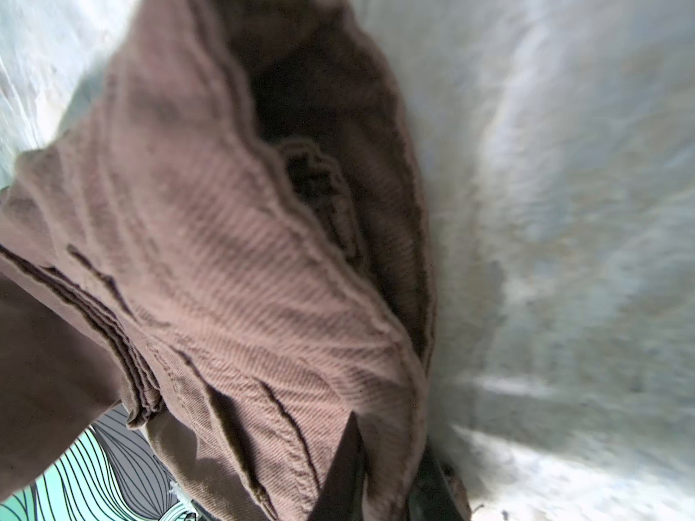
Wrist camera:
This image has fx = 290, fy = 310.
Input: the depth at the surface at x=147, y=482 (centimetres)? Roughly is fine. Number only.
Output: 72
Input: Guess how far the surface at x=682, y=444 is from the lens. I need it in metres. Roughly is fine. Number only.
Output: 0.05
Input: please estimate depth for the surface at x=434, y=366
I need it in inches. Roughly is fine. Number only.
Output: 3
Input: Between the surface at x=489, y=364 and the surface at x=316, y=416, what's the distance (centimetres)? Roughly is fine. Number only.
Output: 6
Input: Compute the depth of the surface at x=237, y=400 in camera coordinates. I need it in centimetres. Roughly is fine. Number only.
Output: 12
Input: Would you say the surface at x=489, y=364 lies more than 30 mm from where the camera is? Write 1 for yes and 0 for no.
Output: 1
